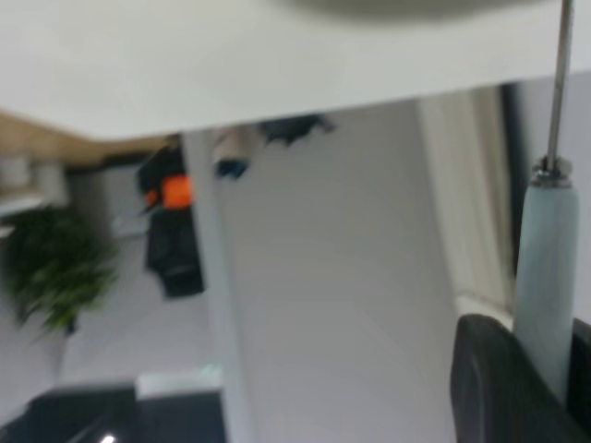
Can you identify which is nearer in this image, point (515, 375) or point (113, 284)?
point (515, 375)

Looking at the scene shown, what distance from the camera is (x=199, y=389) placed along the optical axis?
4.899m

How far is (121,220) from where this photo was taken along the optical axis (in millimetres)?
5047

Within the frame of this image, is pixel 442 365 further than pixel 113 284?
No

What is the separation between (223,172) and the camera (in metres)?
1.554

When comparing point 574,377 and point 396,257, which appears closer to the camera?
point 574,377

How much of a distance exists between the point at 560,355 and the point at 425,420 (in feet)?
5.021

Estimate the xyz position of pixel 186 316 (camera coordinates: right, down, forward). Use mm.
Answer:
(-992, 756, 4865)

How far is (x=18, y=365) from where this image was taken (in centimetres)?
496.1

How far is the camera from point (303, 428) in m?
1.594

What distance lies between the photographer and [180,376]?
493.2cm

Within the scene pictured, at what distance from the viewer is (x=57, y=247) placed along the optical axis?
4.964 metres

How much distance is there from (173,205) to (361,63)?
10.012ft

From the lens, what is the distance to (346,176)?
1511 millimetres

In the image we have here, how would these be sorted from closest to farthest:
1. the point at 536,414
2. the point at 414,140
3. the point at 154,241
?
the point at 536,414 < the point at 414,140 < the point at 154,241

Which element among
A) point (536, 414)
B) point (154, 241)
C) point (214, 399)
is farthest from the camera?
point (214, 399)

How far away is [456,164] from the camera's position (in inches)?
45.32

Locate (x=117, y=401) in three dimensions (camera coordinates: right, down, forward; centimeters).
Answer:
(-164.2, 155.5, 509.7)

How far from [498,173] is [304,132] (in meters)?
0.612

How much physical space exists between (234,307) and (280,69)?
1.209 m

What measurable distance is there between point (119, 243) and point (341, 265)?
151.55 inches

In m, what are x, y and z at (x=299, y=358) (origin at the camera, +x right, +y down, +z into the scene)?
(-0.006, 0.364, 1.580)

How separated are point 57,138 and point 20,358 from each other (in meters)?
2.164
